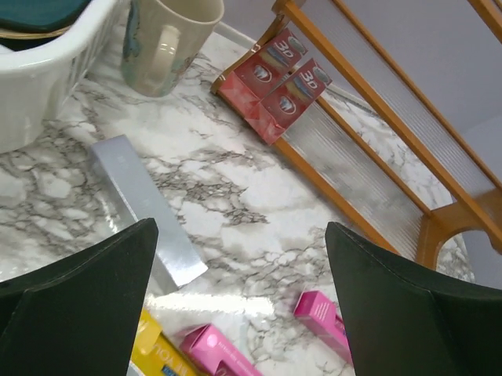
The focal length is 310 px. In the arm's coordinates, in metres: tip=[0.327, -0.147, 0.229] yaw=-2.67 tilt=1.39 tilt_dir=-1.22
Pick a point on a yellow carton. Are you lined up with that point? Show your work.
Yellow carton: at (155, 356)
Where the gripper would land if it went straight down: (136, 292)
Error right in the picture: about 0.019 m
Error up in the picture: about -0.058 m
Picture right, in the arm's axes = (cos(yaw), sin(yaw)) = (cos(-2.67), sin(-2.67)) = (-0.891, -0.454)
Picture up, in the arm's axes = (-sin(yaw), cos(yaw)) = (0.454, -0.891)
Move = error right * picture right + error up * picture up = 0.019 * (-0.891, -0.454) + (-0.058) * (0.454, -0.891) = (-0.043, 0.043) m
Goal = tip + move = (0.327, -0.147) + (-0.043, 0.043) = (0.284, -0.104) m
Length of the move = sqrt((-0.043)^2 + 0.043^2) = 0.061 m
Lined up (within 0.02 m)? 0.061 >= 0.02, so no
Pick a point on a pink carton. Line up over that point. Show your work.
Pink carton: at (316, 311)
Where the gripper would land if it went straight down: (136, 292)
Error right in the picture: about 0.211 m
Error up in the picture: about -0.010 m
Picture right, in the arm's axes = (cos(yaw), sin(yaw)) = (cos(-2.67), sin(-2.67)) = (-0.891, -0.454)
Picture up, in the arm's axes = (-sin(yaw), cos(yaw)) = (0.454, -0.891)
Move = error right * picture right + error up * picture up = 0.211 * (-0.891, -0.454) + (-0.010) * (0.454, -0.891) = (-0.193, -0.087) m
Goal = tip + move = (0.327, -0.147) + (-0.193, -0.087) = (0.134, -0.234) m
Length of the move = sqrt((-0.193)^2 + (-0.087)^2) = 0.212 m
Lined up already (within 0.02 m)? 0.212 >= 0.02, so no
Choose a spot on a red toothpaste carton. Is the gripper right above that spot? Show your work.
Red toothpaste carton: at (288, 101)
Where the gripper would land if it went straight down: (136, 292)
Error right in the picture: about 0.158 m
Error up in the picture: about 0.280 m
Picture right, in the arm's axes = (cos(yaw), sin(yaw)) = (cos(-2.67), sin(-2.67)) = (-0.891, -0.454)
Picture up, in the arm's axes = (-sin(yaw), cos(yaw)) = (0.454, -0.891)
Move = error right * picture right + error up * picture up = 0.158 * (-0.891, -0.454) + 0.280 * (0.454, -0.891) = (-0.014, -0.321) m
Goal = tip + move = (0.327, -0.147) + (-0.014, -0.321) = (0.313, -0.468) m
Length of the move = sqrt((-0.014)^2 + (-0.321)^2) = 0.321 m
Lined up (within 0.02 m)? 0.321 >= 0.02, so no
